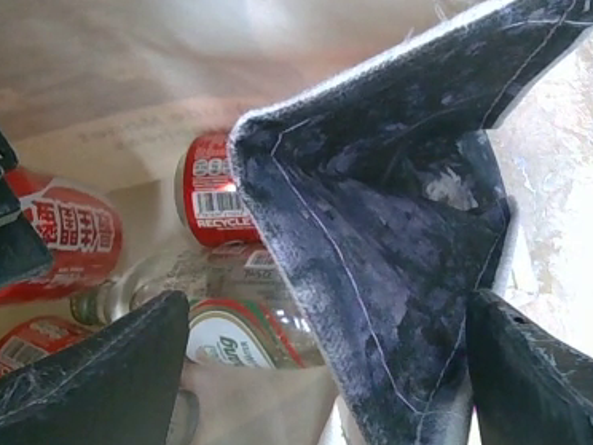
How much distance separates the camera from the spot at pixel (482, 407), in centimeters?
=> Roughly 12.3 centimeters.
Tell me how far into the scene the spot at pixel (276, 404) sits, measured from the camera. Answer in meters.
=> Somewhere near 0.329 meters.
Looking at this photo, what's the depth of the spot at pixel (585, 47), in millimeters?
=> 359 millimeters.
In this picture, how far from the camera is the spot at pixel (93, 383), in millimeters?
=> Depth: 95 millimeters.
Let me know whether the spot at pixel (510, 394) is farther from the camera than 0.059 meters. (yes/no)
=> Yes
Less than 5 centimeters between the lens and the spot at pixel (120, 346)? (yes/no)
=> No
